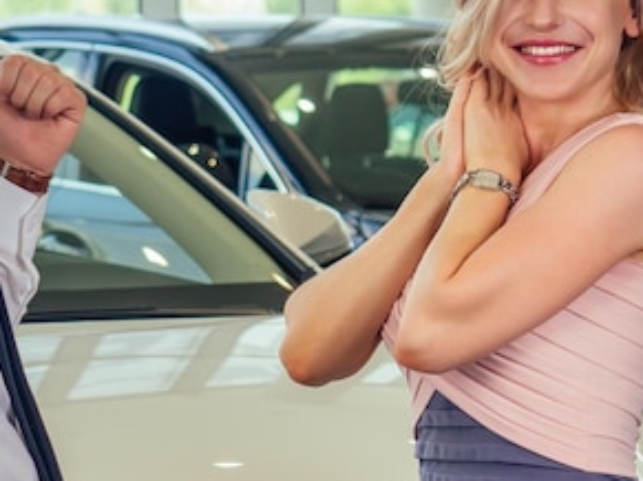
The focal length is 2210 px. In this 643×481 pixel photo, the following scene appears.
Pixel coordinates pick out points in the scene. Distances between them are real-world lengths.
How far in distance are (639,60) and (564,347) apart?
366 millimetres

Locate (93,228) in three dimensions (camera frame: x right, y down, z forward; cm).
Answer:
(-43, -2, 418)

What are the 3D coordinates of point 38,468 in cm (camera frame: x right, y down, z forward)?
(-27, 22, 208)

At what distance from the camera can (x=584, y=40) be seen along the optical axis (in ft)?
8.02

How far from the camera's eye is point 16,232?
246cm

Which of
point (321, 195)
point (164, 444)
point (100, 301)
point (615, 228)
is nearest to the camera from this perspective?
point (615, 228)

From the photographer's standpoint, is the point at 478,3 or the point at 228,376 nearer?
the point at 478,3

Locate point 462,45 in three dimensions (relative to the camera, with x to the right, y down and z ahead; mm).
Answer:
(160, -222, 2520)

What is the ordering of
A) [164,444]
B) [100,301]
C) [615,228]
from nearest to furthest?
[615,228] → [164,444] → [100,301]

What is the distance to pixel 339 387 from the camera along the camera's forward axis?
3.18 meters

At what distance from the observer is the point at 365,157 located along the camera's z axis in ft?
21.1

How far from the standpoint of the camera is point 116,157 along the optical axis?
13.3 feet

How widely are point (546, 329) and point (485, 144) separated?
0.24m

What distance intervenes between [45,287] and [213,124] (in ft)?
9.32

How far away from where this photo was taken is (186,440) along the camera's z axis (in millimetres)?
2830

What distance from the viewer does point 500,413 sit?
234 cm

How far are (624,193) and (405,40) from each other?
4.62 m

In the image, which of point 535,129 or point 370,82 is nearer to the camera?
point 535,129

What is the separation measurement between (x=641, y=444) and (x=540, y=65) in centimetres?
99

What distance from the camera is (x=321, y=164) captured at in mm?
6248

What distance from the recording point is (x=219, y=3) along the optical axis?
18.5m

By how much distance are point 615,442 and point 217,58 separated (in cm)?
428

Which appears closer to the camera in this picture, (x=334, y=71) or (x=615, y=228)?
(x=615, y=228)
